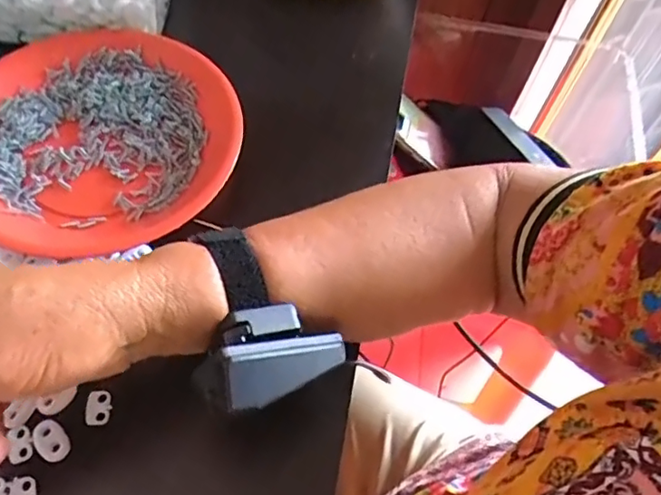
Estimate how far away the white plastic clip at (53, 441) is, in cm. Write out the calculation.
Opposite edges: (51, 419), (51, 462)
Actual size ≈ 2.3 cm
Size in pixels = 462 - 419 = 43 px
Focal length ≈ 570 px
Depth = focal length × actual size / size in pixels = 570 × 2.3 / 43 = 30.5 cm
